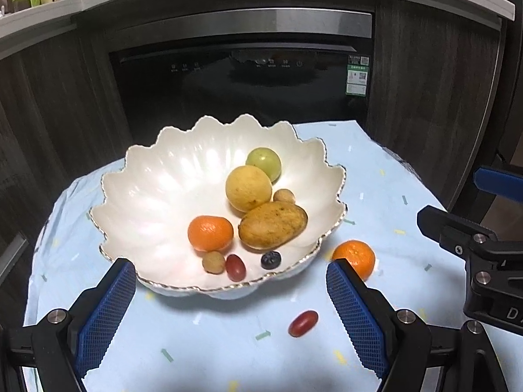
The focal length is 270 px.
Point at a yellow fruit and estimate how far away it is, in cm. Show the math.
Location: (247, 188)
Opposite edges: (226, 197), (267, 176)
Size in the image = √((267 - 226)² + (197 - 176)²) = 46 px
Actual size ≈ 5.2 cm
Depth = focal length · actual size / size in the image = 270 · 5.2 / 46 = 30.5 cm
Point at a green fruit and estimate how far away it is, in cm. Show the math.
Location: (262, 158)
Opposite edges: (251, 151), (280, 171)
Size in the image = √((280 - 251)² + (171 - 151)²) = 35 px
Actual size ≈ 4.7 cm
Depth = focal length · actual size / size in the image = 270 · 4.7 / 35 = 36.3 cm
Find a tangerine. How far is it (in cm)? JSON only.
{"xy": [357, 253], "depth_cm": 23.2}
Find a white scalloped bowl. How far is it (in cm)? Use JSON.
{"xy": [171, 181], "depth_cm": 37.2}
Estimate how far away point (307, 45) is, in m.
0.453
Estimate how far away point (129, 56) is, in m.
0.549
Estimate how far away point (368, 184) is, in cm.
34.5
